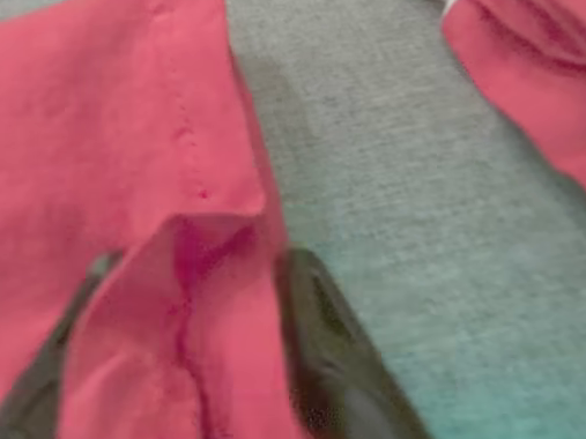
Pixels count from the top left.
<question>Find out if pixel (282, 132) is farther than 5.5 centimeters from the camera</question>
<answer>yes</answer>
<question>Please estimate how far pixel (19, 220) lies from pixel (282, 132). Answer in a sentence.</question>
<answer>Between pixel (19, 220) and pixel (282, 132), the distance is 5.6 centimeters.</answer>
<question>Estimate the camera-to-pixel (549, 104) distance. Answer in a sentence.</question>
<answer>In camera coordinates, pixel (549, 104) has a depth of 11.1 centimeters.</answer>
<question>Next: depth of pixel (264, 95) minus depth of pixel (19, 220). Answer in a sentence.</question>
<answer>Pixel (264, 95) sits deeper in the scene than pixel (19, 220), by 3.1 centimeters.</answer>
